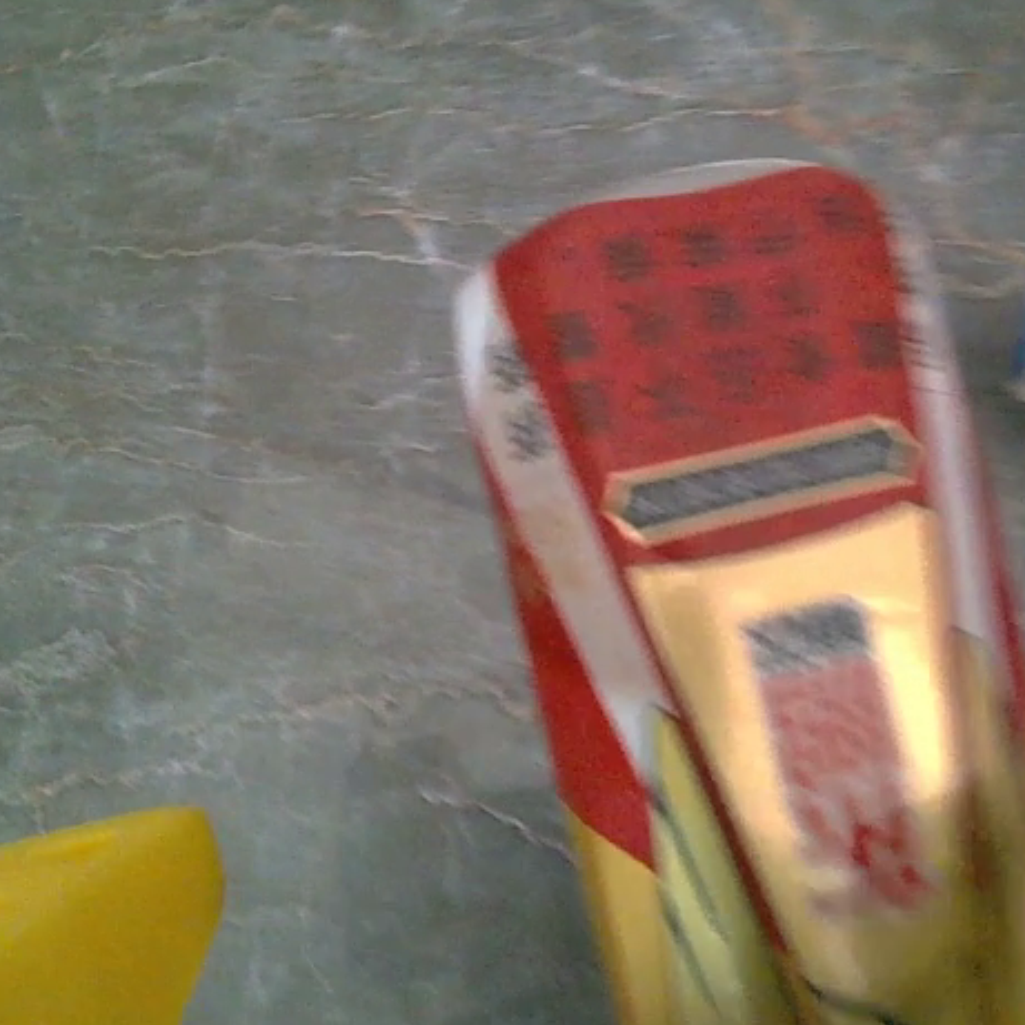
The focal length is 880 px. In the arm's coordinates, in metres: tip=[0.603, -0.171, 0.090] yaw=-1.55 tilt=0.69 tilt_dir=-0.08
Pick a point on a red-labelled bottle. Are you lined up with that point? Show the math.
Red-labelled bottle: at (737, 552)
Where the gripper would land if it went straight down: (642, 825)
Gap right in the picture ≈ 0.011 m
Gap up in the picture ≈ 0.030 m
Picture right, in the arm's axes = (cos(yaw), sin(yaw)) = (cos(-1.55), sin(-1.55)) = (0.021, -1.000)
Picture up, in the arm's axes = (-sin(yaw), cos(yaw)) = (1.000, 0.021)
Move = gap right × picture right + gap up × picture up = 0.011 × (0.021, -1.000) + 0.030 × (1.000, 0.021) = (0.030, -0.010) m
New position = tip + move = (0.603, -0.171) + (0.030, -0.010) = (0.633, -0.181) m
Distance to move = √(0.030² + (-0.010)²) = 0.032 m
Lined up (within 0.02 m)? 0.032 ≥ 0.02, so no
